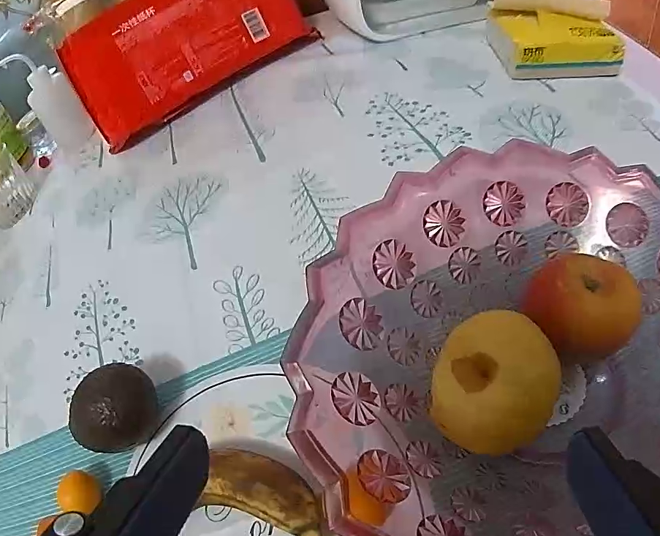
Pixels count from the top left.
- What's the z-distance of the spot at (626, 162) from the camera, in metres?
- 0.327 m, roughly.
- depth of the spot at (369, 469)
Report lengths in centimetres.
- Looks like 19.1 cm.
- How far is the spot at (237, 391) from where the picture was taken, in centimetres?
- About 28.4 cm.
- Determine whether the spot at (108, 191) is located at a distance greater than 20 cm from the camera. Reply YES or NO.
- YES.
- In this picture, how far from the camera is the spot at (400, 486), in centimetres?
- Close to 19.0 cm.
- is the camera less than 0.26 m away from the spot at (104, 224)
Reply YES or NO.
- NO.
